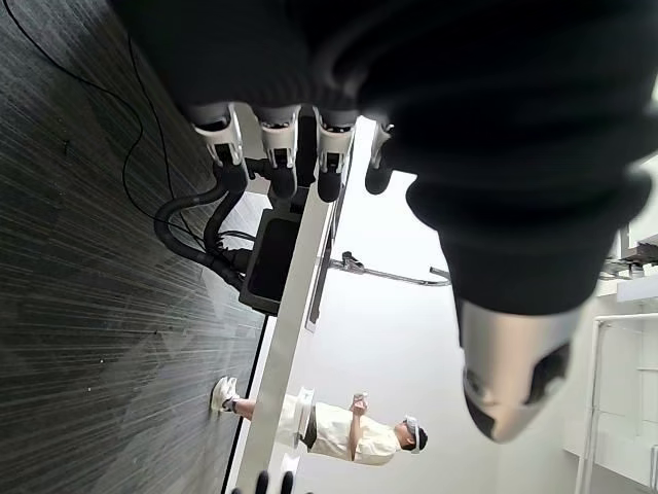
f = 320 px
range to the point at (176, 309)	1329 millimeters
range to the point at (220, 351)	1850 millimeters
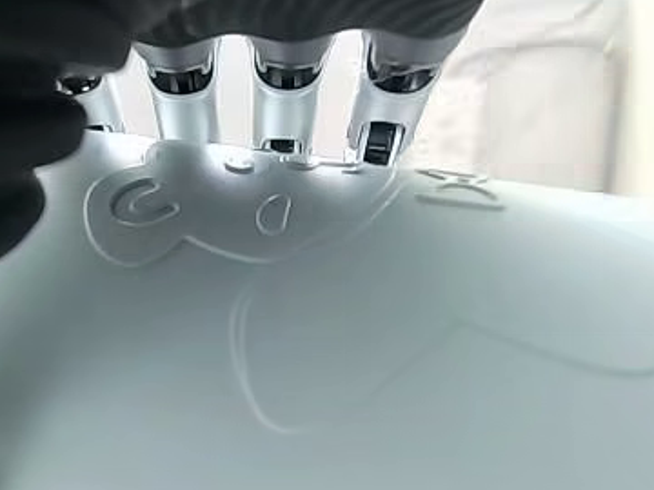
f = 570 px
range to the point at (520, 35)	625 millimeters
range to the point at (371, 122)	148 millimeters
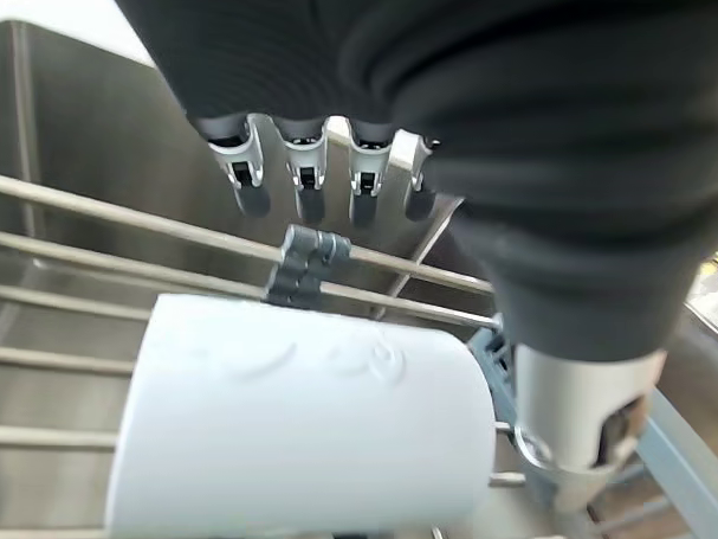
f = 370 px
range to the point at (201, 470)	87 millimeters
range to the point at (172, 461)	85 millimeters
